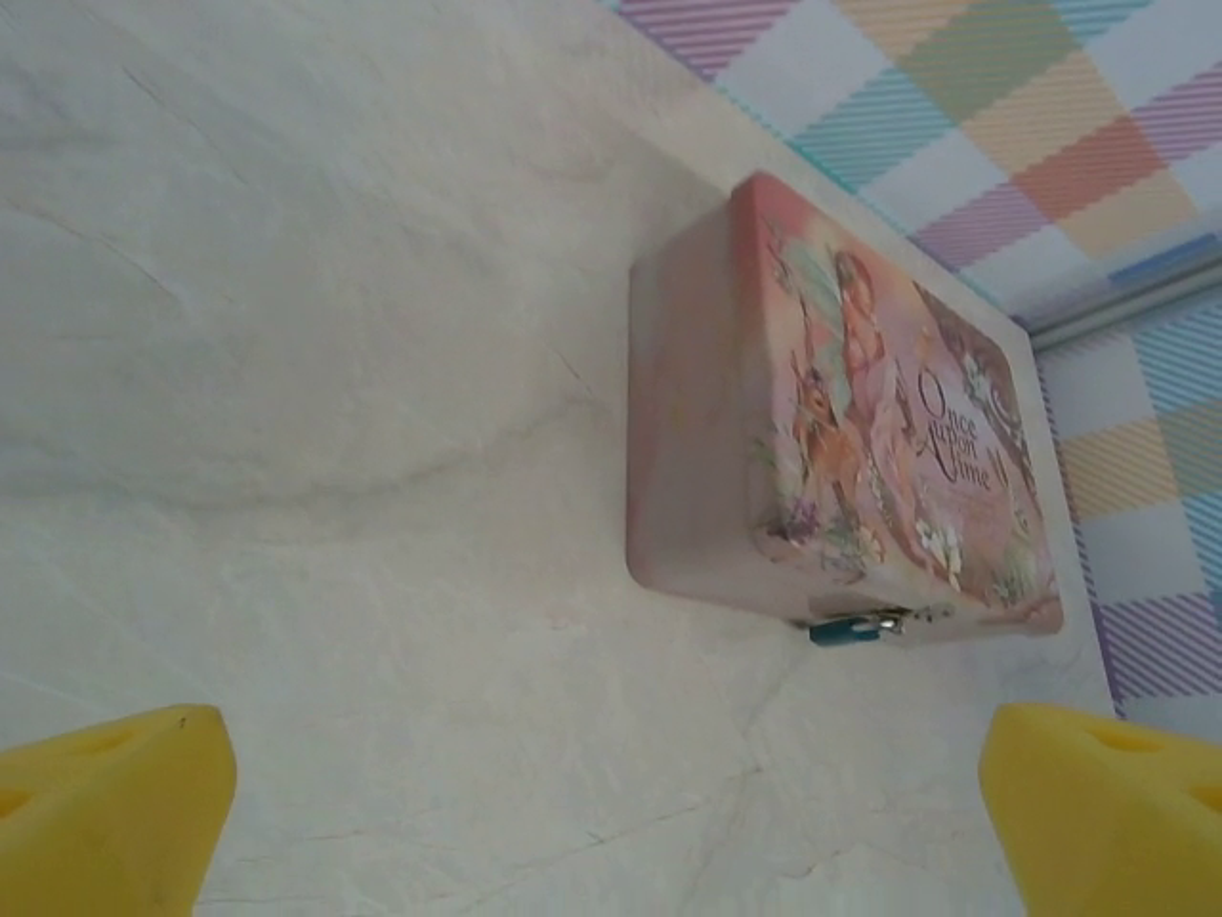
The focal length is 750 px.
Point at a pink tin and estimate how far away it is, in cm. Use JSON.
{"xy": [829, 459], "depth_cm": 29.7}
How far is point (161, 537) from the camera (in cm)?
21.6
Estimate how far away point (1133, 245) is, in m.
0.70
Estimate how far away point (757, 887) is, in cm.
32.3
